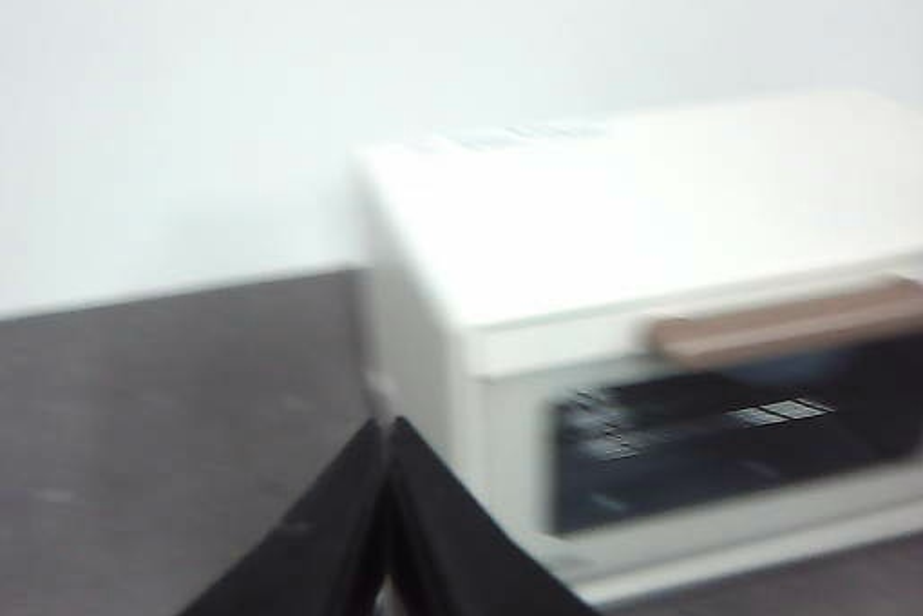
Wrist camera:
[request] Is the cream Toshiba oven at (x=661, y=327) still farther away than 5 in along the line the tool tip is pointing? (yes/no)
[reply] yes
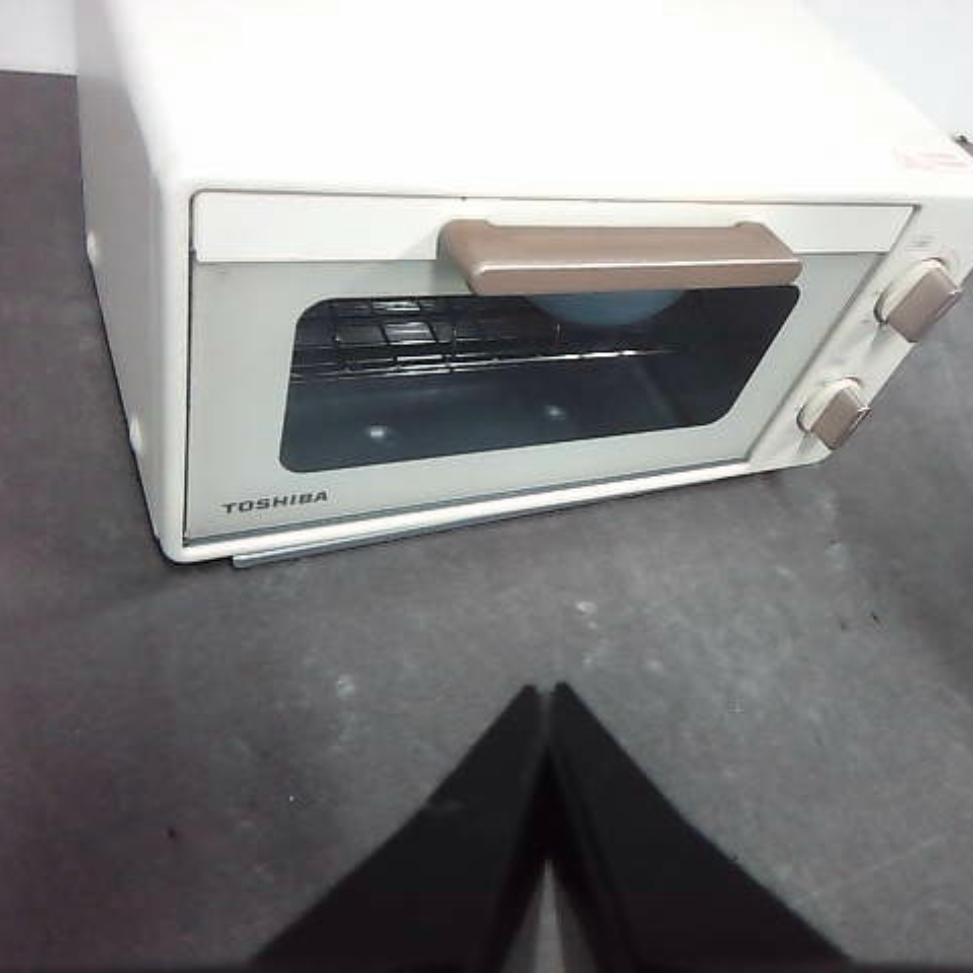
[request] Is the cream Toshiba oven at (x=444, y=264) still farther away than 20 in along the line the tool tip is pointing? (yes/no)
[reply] no
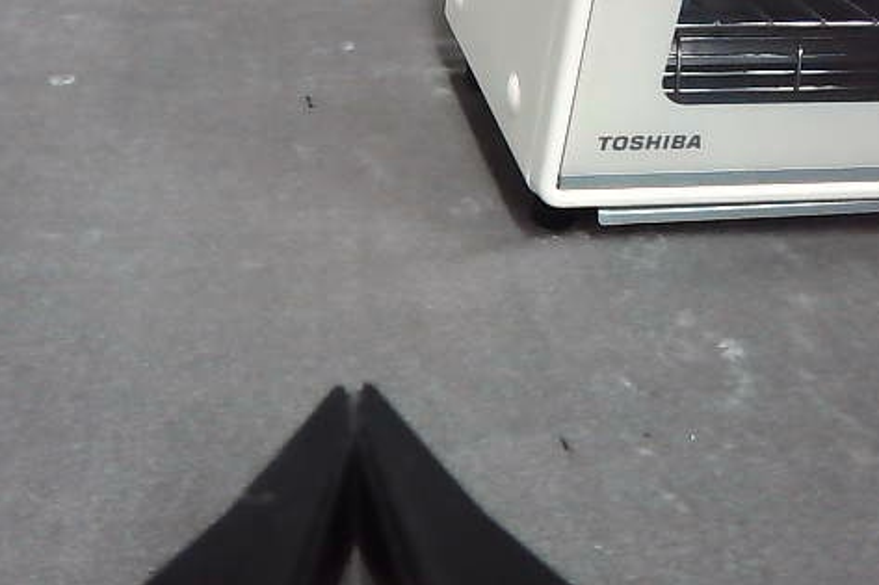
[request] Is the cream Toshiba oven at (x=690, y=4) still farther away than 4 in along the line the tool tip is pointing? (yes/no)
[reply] yes
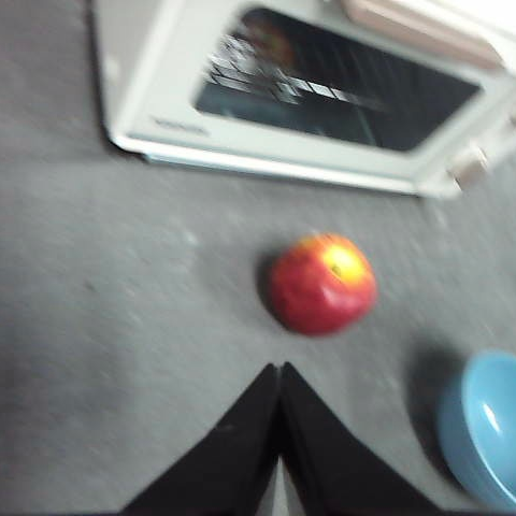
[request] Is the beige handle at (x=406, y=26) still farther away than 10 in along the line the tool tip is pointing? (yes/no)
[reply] no
